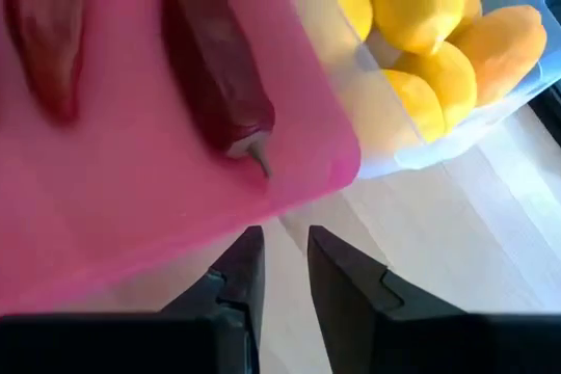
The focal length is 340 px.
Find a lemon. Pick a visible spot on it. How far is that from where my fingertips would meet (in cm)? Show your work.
Where the fingertips would meet: pixel (284, 243), depth ≈ 10.9 cm
Lemon: pixel (417, 22), depth ≈ 19.3 cm
Forward = object depth - fingertip depth = 19.3 - 10.9 = 8.4 cm
Right of the fingertips ≈ 8.4 cm
Down from the fingertips ≈ -11.2 cm
Total distance = √(forward² + right² + down²) = √(8.4² + 8.4² + (-11.2)²) = 16.3 cm
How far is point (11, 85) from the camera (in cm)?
17.1
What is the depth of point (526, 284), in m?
0.250
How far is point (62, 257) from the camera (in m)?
0.156
